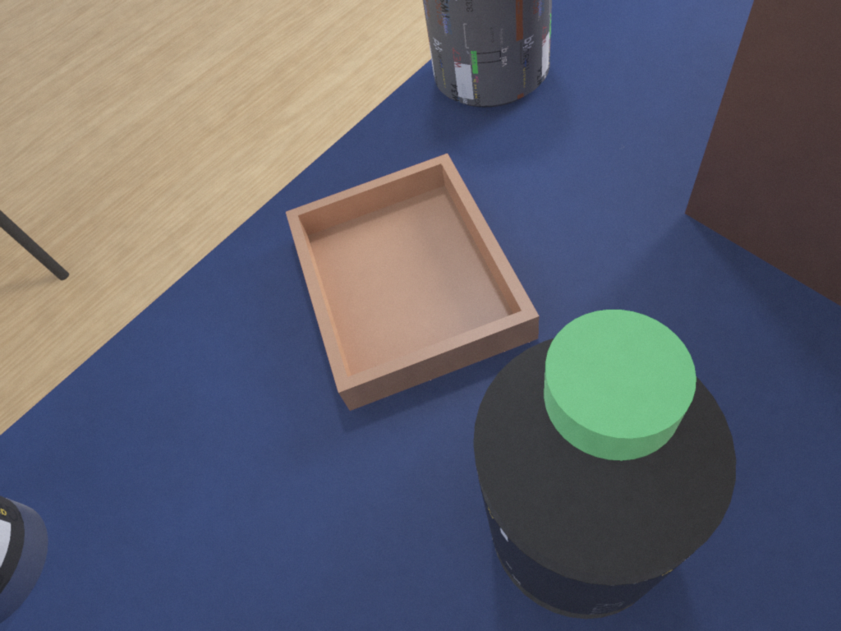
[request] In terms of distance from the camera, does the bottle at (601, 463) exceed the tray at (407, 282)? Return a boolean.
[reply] false
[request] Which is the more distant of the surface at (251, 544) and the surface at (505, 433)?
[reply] the surface at (251, 544)
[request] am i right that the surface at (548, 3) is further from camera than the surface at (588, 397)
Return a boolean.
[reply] true
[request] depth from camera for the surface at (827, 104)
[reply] 0.218 meters
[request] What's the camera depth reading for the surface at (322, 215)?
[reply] 0.331 meters
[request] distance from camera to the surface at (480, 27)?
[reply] 0.328 meters
